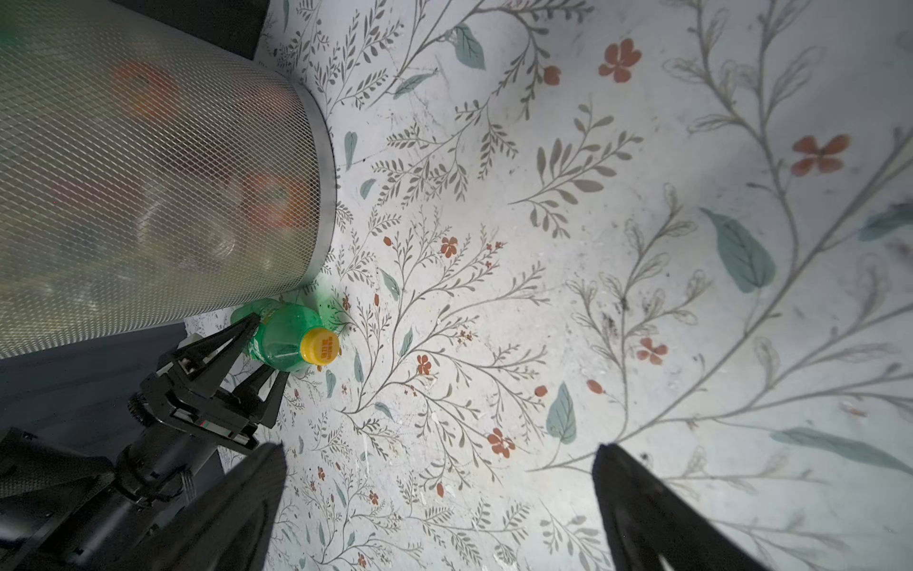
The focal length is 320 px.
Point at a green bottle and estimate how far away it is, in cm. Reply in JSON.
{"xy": [293, 341], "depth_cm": 29.1}
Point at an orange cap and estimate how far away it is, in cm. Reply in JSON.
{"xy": [321, 341], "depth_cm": 27.4}
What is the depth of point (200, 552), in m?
0.06
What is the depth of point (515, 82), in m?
0.18
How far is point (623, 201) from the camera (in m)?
0.15
